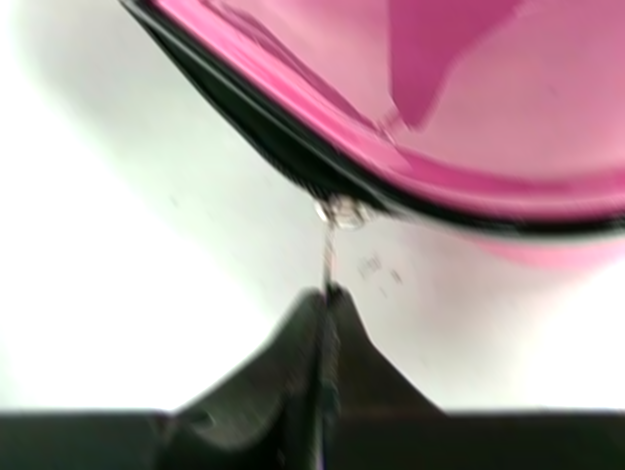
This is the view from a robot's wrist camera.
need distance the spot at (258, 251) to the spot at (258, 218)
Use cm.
1.5 centimeters
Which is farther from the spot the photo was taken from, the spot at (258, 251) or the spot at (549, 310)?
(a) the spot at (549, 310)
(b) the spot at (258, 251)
(b)
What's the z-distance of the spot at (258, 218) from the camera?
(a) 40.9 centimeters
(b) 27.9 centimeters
(b)
